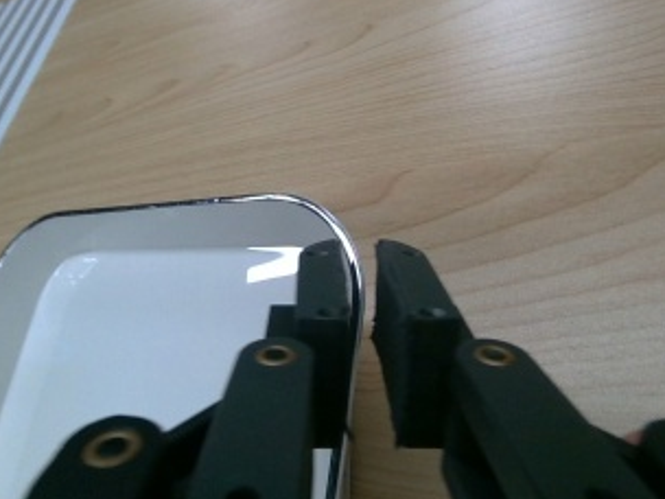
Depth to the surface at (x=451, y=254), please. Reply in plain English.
Roughly 161 millimeters.
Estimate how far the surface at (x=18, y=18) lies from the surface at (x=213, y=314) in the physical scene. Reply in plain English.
I get 422 millimeters.
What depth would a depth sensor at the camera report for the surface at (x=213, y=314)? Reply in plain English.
Looks like 161 millimeters.
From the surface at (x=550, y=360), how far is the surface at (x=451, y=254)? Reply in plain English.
Somewhere around 45 millimeters.
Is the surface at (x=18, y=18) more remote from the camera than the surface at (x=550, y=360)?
yes
